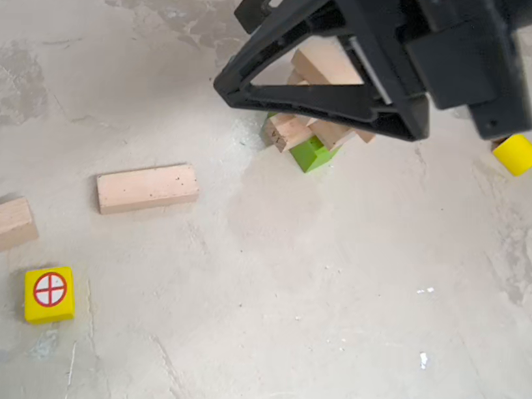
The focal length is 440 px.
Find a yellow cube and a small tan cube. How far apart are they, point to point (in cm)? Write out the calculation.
Yellow cube: pixel (49, 285), depth ≈ 28.5 cm
Small tan cube: pixel (10, 228), depth ≈ 28.8 cm
Gap in the image plane ≈ 4.3 cm
Depth gap = 28.8 - 28.5 = 0.3 cm
Distance = sqrt(gap in the image plane^2 + depth gap^2) = sqrt(4.3^2 + 0.3^2) = 4.3 cm
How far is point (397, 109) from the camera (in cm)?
14.8
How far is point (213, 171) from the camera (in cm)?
36.4
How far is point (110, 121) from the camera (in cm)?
37.0
